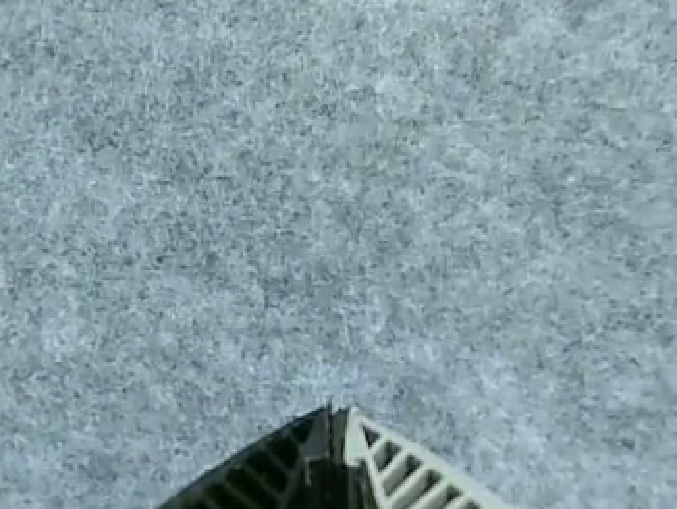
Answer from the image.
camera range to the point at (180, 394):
5.7 inches
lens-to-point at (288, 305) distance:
5.7 inches
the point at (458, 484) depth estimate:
4.1 inches
